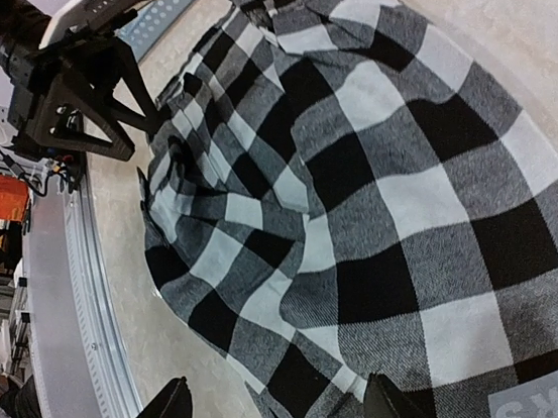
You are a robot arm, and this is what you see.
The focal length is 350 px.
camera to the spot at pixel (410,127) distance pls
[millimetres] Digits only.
169
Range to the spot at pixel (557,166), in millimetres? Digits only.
120
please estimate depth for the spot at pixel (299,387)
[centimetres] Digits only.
18.6
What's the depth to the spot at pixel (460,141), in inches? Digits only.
6.2
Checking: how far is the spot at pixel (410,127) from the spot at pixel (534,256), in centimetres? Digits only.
9.0
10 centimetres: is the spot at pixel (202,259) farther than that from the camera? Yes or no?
Yes.
